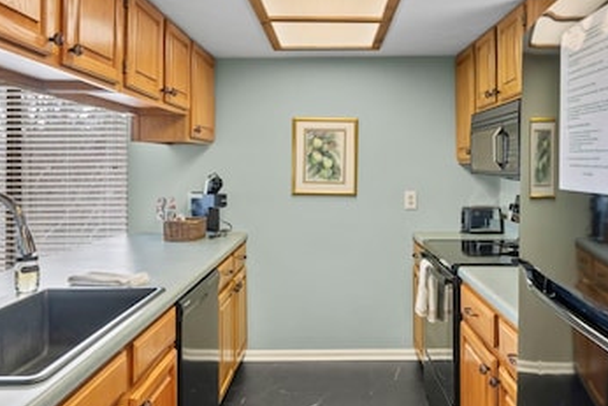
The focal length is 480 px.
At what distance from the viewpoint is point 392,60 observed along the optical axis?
340 centimetres

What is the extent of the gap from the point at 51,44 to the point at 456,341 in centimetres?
202

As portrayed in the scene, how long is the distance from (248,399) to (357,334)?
95 cm

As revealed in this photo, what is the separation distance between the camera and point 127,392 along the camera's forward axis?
1.53m

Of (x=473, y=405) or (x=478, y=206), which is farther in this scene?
(x=478, y=206)

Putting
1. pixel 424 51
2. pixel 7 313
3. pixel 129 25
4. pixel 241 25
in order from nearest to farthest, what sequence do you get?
pixel 7 313
pixel 129 25
pixel 241 25
pixel 424 51

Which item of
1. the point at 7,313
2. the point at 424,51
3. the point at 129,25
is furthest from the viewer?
the point at 424,51

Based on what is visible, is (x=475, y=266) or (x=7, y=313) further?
(x=475, y=266)

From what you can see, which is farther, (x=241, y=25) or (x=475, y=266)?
(x=241, y=25)

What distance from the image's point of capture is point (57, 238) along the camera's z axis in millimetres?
3409

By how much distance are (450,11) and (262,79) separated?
1568 mm

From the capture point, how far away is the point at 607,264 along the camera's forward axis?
0.76 m

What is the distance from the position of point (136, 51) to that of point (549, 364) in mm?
1968

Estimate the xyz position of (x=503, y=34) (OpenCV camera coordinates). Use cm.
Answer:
(104, -88, 238)

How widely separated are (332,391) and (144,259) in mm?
1410

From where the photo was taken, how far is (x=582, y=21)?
0.83 meters

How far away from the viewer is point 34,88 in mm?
2003

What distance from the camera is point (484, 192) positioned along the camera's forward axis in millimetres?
3411

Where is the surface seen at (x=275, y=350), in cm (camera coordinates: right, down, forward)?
(-20, 105, 358)

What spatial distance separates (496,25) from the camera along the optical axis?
2.48 meters

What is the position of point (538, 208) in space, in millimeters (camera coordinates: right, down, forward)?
(518, 9, 1034)

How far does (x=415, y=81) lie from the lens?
3400mm

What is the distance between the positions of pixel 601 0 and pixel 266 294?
3.08 meters
